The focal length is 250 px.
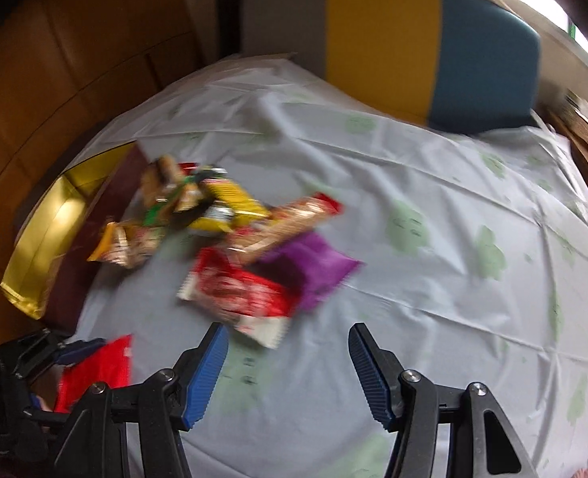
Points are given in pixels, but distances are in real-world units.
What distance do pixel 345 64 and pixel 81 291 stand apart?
92.9cm

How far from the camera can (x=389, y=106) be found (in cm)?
72.5

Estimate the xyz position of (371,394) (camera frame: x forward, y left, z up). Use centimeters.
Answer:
(7.7, -3.0, -5.8)

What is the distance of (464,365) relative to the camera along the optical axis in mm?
142

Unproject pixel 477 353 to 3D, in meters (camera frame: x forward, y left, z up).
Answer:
(0.145, -0.154, -0.090)

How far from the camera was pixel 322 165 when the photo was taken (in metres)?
0.271

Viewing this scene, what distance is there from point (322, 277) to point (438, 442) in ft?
0.525

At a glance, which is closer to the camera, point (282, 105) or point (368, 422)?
point (368, 422)

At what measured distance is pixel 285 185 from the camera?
26.1 cm

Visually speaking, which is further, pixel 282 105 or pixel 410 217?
pixel 282 105

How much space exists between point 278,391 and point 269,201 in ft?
0.581

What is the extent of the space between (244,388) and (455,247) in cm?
22.3

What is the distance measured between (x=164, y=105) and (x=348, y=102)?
0.518 metres

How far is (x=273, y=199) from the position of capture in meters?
0.251

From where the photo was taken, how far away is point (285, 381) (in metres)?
0.153

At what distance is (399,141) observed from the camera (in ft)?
0.974

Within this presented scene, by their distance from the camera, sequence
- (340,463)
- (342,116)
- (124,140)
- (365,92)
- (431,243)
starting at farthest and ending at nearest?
(365,92) > (124,140) > (342,116) > (431,243) > (340,463)

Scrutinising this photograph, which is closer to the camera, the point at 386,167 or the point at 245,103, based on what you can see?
the point at 386,167

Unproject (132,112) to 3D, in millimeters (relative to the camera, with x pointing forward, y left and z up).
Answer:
(561, 485, 401)

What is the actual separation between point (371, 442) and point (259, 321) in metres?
0.123

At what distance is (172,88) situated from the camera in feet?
2.050

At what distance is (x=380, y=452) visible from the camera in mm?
114

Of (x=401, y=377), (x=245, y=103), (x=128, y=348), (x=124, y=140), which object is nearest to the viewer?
(x=401, y=377)
